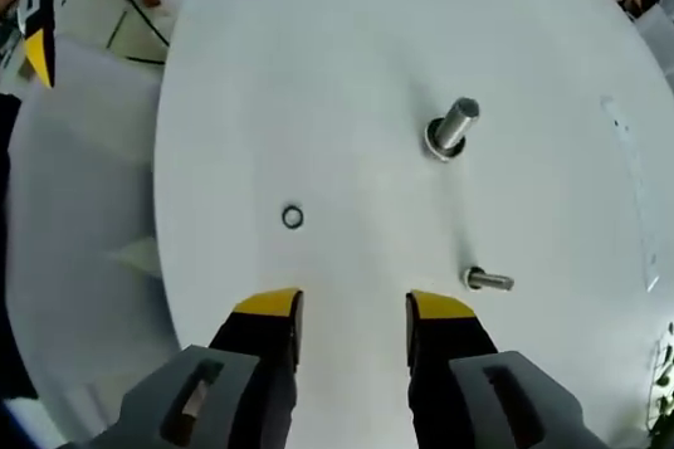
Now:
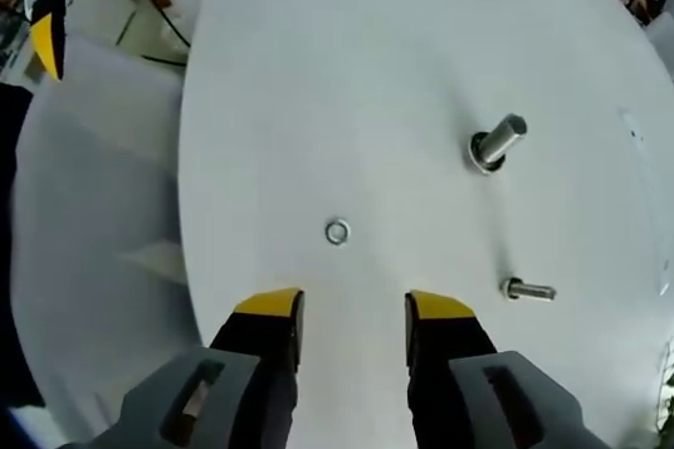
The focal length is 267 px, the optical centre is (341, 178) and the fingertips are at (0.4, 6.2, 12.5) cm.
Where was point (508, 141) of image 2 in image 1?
[461, 125]
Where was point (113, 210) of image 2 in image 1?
[98, 208]
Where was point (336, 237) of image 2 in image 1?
[292, 221]
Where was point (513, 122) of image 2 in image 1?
[464, 105]
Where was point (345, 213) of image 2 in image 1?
[301, 199]
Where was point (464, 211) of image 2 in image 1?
[421, 198]
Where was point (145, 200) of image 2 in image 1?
[126, 198]
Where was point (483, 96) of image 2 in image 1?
[447, 83]
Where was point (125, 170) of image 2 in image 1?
[107, 170]
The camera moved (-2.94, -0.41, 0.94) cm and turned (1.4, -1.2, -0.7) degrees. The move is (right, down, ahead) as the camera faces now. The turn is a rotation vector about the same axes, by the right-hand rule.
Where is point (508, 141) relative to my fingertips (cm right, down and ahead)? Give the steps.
Match in image 1: (461, 125)
Lens distortion: too large to triangulate
Estimated depth ≈ 15.5 cm
Right of the camera ≈ 11.3 cm
Down from the camera ≈ -2.5 cm
From the fingertips = (right, down, depth) - fingertips = (11.3, -2.5, 15.5) - (0.4, 6.2, 12.5) = (10.9, -8.7, 3.0) cm
Is that point where the fingertips would close? no
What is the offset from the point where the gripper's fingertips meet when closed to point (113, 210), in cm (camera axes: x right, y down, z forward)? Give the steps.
Match in image 1: (98, 208)
Lens distortion: too large to triangulate
Estimated depth ≈ 17.2 cm
Right of the camera ≈ -20.3 cm
Down from the camera ≈ 2.9 cm
From the fingertips = (right, down, depth) - fingertips = (-20.3, 2.9, 17.2) - (0.4, 6.2, 12.5) = (-20.7, -3.3, 4.7) cm
Is that point where the fingertips would close? no
